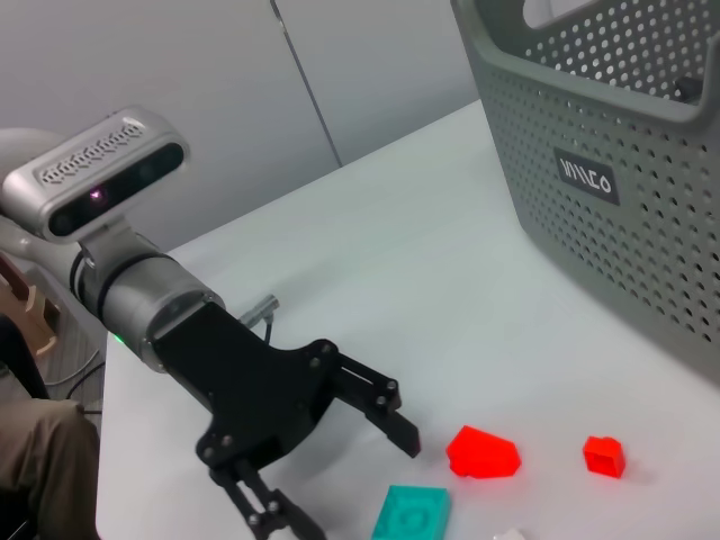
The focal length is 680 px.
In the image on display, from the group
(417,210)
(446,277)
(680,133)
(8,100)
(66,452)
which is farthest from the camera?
(66,452)

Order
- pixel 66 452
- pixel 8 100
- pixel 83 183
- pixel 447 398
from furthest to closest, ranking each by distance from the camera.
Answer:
1. pixel 66 452
2. pixel 8 100
3. pixel 447 398
4. pixel 83 183

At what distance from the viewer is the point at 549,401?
0.389m

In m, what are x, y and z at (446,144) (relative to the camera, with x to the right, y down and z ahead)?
(0.087, -0.142, 0.751)

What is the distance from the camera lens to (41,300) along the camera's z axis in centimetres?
267.1

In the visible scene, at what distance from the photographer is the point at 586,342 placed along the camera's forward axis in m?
0.416

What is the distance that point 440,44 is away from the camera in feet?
2.763

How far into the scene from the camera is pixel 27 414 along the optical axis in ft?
3.630

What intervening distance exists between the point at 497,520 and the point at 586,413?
7.9 centimetres

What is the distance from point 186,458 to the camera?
468 millimetres

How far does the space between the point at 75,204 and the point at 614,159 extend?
0.268m

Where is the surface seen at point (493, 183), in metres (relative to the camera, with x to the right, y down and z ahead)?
(0.117, -0.082, 0.629)

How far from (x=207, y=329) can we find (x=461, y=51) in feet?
1.938

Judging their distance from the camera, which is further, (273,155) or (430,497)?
(273,155)

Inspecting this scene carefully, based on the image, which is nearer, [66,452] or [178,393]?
[178,393]

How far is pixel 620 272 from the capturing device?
0.379 metres

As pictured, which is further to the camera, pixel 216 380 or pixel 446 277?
pixel 446 277

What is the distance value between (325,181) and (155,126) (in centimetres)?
42.3

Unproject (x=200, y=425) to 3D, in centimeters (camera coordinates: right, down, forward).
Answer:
(-11.9, 11.0, 49.1)

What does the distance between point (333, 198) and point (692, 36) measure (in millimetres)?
369

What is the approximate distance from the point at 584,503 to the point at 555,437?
0.044m

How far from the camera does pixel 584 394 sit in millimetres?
384

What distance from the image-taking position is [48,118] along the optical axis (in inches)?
30.89
